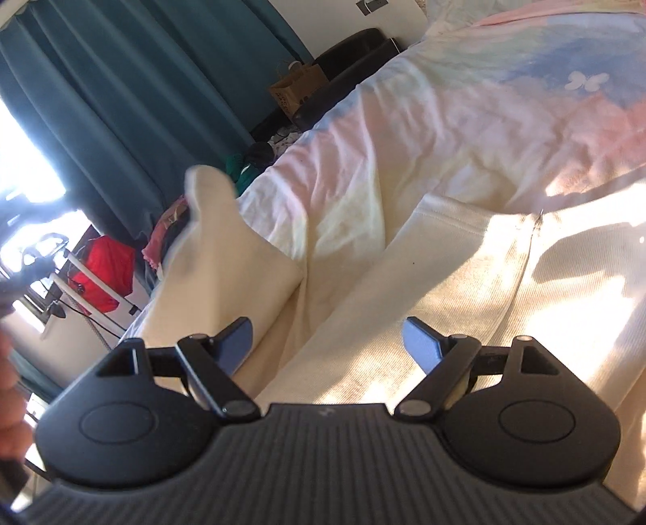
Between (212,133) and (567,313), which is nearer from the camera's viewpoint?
(567,313)

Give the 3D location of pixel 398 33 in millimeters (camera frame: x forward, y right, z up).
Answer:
(1140, 327, 1043)

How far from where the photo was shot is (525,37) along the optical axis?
0.374m

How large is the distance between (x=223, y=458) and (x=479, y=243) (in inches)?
8.36

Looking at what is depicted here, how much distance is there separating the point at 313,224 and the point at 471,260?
0.707 ft

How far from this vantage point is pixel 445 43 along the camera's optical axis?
1.875 feet

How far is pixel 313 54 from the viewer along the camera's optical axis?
1626mm

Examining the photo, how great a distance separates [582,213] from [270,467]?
206 millimetres

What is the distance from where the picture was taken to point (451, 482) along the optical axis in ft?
0.117

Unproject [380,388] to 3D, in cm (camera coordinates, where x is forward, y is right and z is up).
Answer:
(17.4, 3.2, -8.6)

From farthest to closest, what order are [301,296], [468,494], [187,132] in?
1. [187,132]
2. [301,296]
3. [468,494]

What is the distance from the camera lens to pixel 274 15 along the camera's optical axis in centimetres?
143.7

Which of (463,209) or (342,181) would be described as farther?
(342,181)

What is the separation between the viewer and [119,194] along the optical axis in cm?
121.6

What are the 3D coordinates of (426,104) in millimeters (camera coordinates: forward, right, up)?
(420, 152, 232)

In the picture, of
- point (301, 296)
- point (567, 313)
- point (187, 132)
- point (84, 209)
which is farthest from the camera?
point (187, 132)

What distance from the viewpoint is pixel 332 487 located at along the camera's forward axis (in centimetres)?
3.7

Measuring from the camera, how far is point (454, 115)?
1.168 ft

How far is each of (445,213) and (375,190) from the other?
0.116 m

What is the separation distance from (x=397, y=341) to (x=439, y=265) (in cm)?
6.7

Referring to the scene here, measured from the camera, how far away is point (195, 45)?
1260 mm

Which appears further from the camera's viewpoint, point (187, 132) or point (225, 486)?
point (187, 132)

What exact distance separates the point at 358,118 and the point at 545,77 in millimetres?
333
